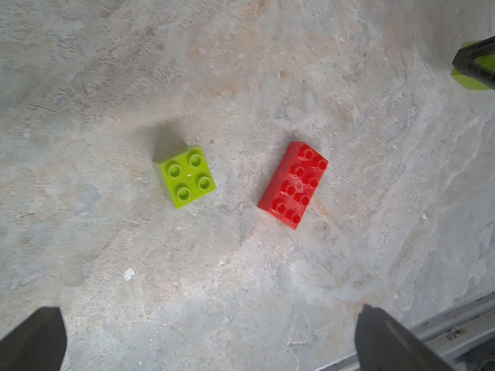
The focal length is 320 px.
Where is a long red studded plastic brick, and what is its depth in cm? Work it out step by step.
Location: (292, 187)
Opposite edges: (276, 218), (312, 149)
Size in pixels = √((312 - 276)² + (218 - 149)²) = 78 px
Physical size ≈ 6.1 cm
Depth = focal length · physical size / size in pixels = 320 · 6.1 / 78 = 25.0 cm
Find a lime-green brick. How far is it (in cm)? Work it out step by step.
Location: (184, 175)
Opposite edges: (176, 155), (195, 199)
Size in pixels = √((195 - 176)² + (199 - 155)²) = 48 px
Physical size ≈ 3.1 cm
Depth = focal length · physical size / size in pixels = 320 · 3.1 / 48 = 20.7 cm
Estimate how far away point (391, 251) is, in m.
0.32
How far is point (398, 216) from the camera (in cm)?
32.0
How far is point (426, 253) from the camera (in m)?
0.33
